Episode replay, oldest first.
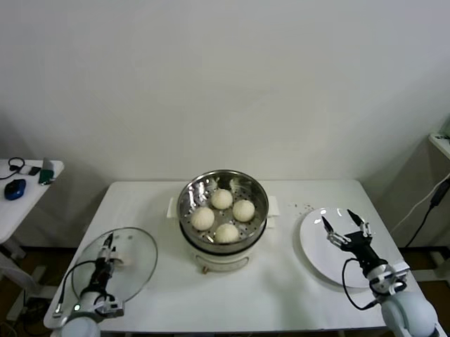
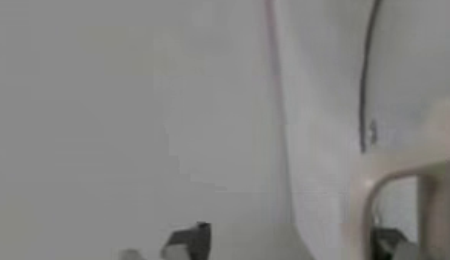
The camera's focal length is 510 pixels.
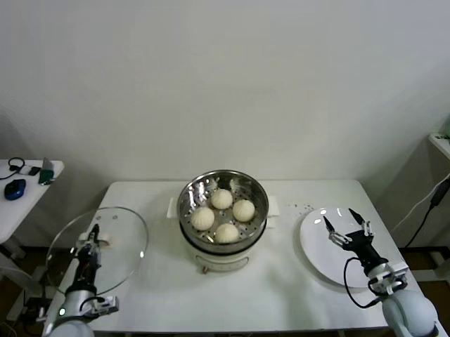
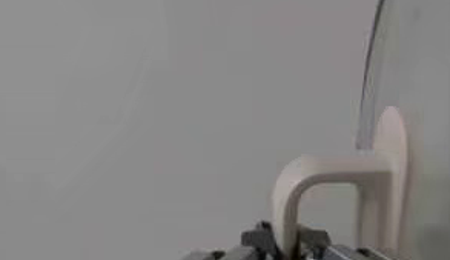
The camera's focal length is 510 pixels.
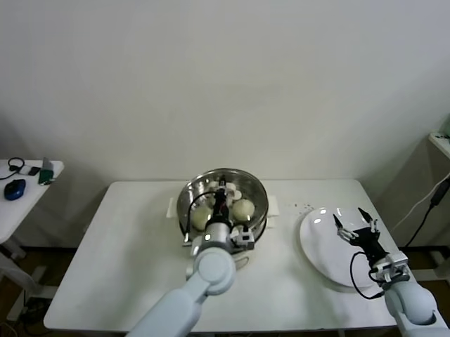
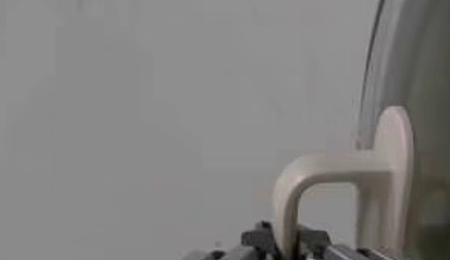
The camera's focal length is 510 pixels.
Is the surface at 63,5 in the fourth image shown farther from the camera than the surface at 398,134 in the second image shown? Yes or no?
yes
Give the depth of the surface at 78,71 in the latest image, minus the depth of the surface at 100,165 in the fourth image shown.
-6.4 inches
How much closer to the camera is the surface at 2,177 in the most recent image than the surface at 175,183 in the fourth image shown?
6.0 inches
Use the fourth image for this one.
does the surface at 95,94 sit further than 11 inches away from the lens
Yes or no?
yes
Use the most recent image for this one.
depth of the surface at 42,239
19.1 inches
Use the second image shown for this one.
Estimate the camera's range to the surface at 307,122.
19.3 inches
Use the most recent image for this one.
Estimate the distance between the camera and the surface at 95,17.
18.5 inches
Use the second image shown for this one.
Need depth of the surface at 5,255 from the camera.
23.0 inches
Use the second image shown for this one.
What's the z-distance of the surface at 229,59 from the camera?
22.7 inches
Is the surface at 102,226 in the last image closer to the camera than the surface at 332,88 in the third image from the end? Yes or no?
yes
